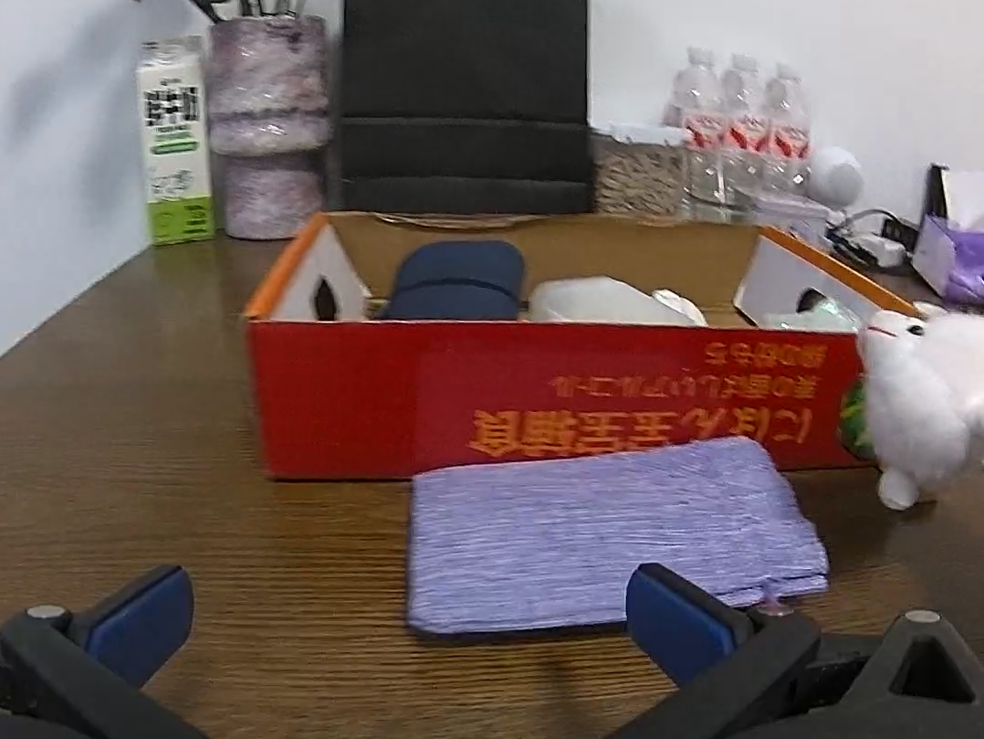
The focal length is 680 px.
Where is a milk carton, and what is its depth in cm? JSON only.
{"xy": [175, 142], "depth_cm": 67.3}
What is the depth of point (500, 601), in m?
0.20
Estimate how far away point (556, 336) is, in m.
0.25
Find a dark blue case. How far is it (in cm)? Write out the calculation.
Position in the image: (456, 279)
Edges: (394, 280), (523, 280)
Apparent size = 523 - 394 = 129 px
True size ~ 6.8 cm
Distance = focal length * true size / apparent size = 680 * 6.8 / 129 = 35.8 cm
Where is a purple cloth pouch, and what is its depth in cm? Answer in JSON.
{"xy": [607, 540], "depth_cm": 21.3}
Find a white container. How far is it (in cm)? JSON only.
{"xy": [589, 302], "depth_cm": 36.6}
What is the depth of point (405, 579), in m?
0.23
